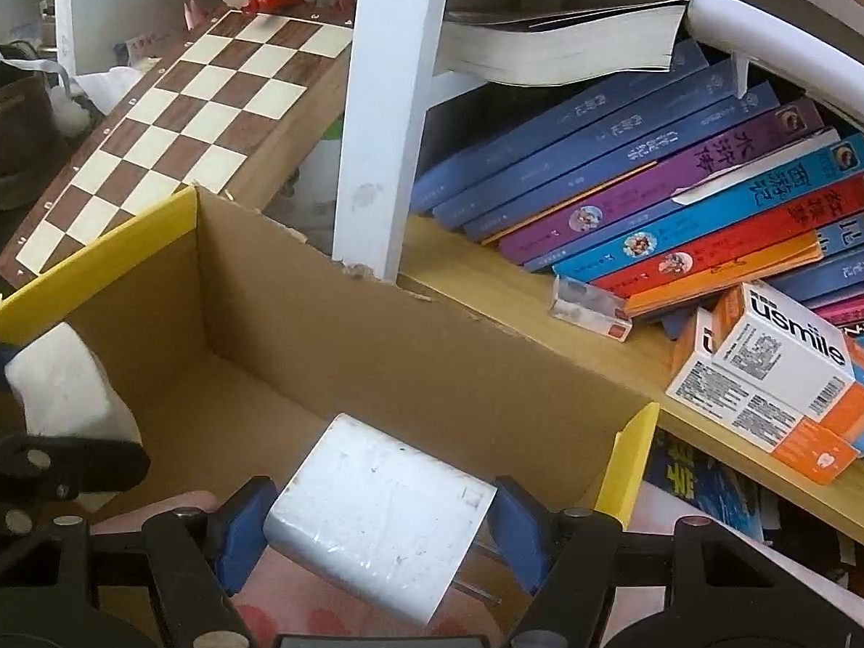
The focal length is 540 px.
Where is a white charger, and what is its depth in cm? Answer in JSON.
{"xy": [380, 518], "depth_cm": 12.5}
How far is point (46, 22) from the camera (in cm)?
57.3
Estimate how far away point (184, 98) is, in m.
0.32
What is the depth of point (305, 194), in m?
0.40
